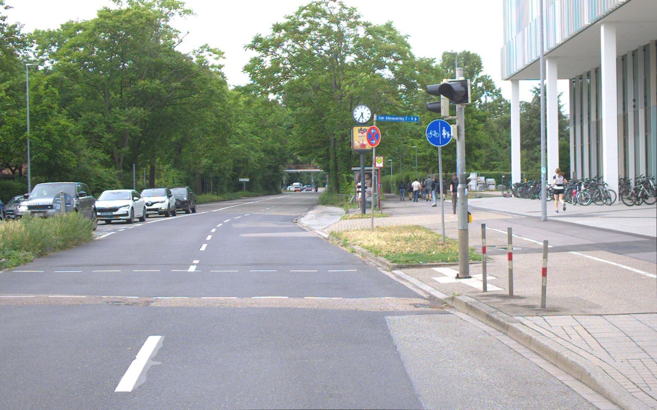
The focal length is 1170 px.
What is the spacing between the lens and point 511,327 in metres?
12.1

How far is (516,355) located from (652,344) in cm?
119

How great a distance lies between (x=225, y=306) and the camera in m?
15.1

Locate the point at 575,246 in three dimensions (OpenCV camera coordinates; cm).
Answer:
(525, 95, 2468)

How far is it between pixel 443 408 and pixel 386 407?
409 millimetres

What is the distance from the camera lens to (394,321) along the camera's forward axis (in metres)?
13.6

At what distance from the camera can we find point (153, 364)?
1013cm

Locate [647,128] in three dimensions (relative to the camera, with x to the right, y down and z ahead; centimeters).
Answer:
(1743, -391, 6352)

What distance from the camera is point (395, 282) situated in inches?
734

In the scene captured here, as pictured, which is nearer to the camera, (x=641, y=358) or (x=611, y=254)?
(x=641, y=358)

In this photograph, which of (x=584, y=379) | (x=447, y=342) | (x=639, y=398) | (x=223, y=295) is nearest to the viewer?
(x=639, y=398)

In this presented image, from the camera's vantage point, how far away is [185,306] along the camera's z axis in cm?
1503

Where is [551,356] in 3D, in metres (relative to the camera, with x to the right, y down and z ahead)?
(1.99, 1.37, 10.37)

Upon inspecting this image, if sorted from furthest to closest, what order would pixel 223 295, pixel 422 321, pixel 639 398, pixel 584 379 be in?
1. pixel 223 295
2. pixel 422 321
3. pixel 584 379
4. pixel 639 398

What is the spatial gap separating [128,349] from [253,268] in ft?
35.9

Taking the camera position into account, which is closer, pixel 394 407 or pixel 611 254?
pixel 394 407

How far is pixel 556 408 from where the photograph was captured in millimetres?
8077

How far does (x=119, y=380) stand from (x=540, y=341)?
3.95 metres

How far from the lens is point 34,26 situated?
78454mm

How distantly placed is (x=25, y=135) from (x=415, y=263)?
5569 cm

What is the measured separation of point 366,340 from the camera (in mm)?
11747

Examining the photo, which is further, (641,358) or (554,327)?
(554,327)

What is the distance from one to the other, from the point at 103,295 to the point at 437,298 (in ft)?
15.4
